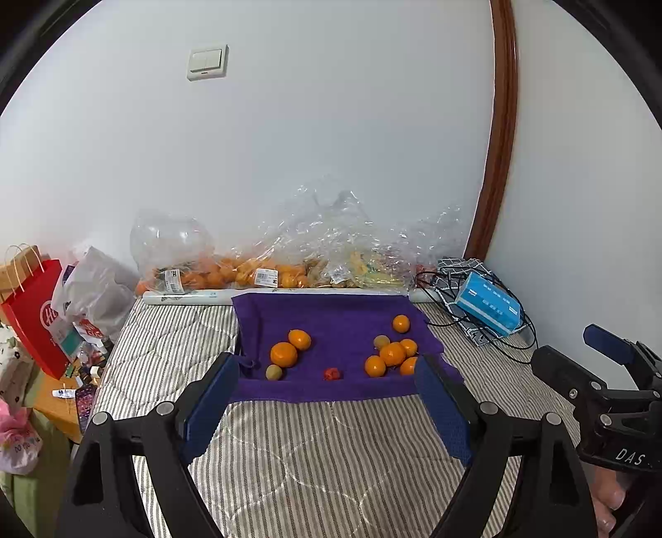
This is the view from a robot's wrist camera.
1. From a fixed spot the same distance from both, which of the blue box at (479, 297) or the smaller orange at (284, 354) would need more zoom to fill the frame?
the smaller orange
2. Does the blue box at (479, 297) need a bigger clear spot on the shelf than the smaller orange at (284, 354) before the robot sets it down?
yes
